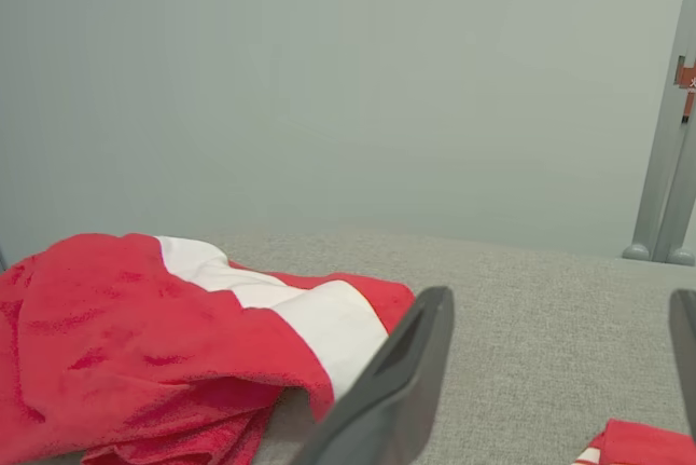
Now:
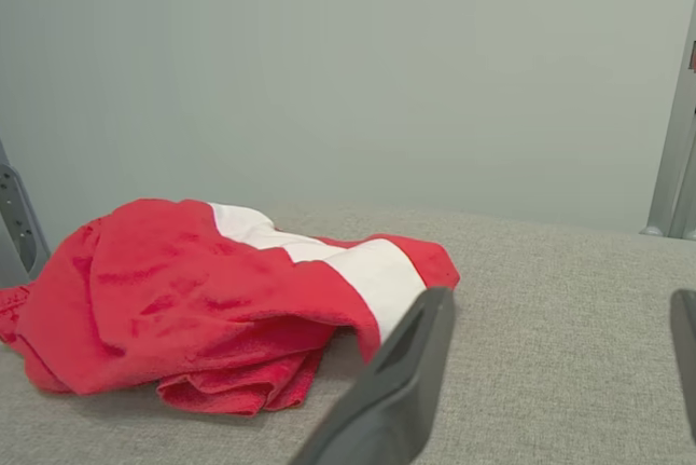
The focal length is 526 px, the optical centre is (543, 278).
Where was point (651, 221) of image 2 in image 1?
[636, 239]
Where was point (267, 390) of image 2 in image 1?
[206, 459]
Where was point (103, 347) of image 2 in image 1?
[25, 410]
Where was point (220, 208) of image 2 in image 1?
[169, 242]
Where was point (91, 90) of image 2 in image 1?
[50, 101]
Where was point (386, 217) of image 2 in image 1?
[355, 243]
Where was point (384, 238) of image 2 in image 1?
[342, 279]
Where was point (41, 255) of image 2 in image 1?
[0, 272]
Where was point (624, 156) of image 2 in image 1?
[608, 171]
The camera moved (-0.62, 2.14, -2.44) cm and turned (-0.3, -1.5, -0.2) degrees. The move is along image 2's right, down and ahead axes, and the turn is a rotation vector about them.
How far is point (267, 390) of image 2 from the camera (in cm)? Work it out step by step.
Same point in image 1: (206, 459)
Lens distortion: small
With the camera's turn undone = (206, 459) rotated by (0.3, 1.5, 0.2) degrees = (225, 452)
Disparity in y = 452 - 390 = 62 px
Pixels from centre = 452 - 278 = 174 px
Depth = (focal length × move down - pixels from centre × move ahead) / disparity = (526 × 2.14 - 174 × (-2.44)) / 62 = (1125.64 - (-424.56)) / 62 = 1550.2 / 62 = 25.0 cm
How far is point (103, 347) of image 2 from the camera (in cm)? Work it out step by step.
Same point in image 1: (25, 410)
Lens distortion: too large to triangulate
Depth by eye ≈ 25.0 cm
